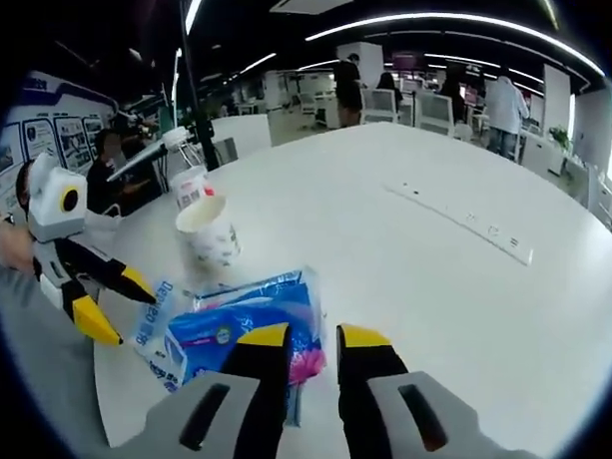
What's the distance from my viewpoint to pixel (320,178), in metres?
0.422m
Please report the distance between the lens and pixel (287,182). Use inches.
16.8in
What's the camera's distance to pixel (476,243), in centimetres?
22.0cm
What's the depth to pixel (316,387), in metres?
0.133m
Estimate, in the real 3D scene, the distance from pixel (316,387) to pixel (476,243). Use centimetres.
26.4cm
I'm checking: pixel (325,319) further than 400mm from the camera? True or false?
false
